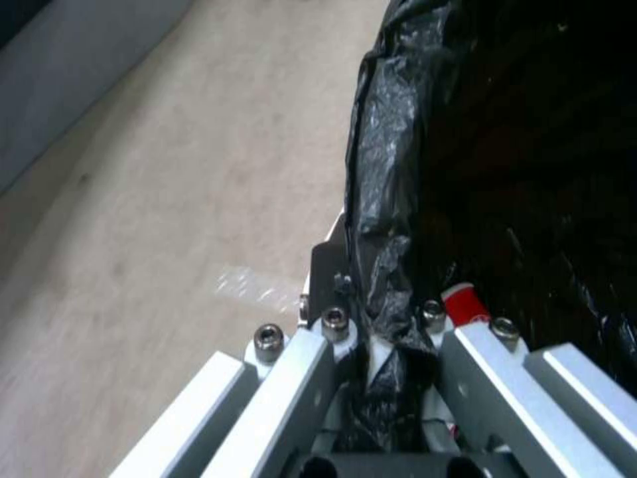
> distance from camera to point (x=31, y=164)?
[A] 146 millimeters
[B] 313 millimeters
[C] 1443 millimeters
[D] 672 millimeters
D
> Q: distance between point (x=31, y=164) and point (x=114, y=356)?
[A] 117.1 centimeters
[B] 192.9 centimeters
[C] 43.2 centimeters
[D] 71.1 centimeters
C
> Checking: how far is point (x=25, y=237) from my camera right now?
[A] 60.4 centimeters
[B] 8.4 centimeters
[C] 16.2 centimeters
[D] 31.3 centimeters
A
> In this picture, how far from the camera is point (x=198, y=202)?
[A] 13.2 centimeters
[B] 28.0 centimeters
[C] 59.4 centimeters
C
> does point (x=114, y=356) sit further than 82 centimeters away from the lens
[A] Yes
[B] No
B
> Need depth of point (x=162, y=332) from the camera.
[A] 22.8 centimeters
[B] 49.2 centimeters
B
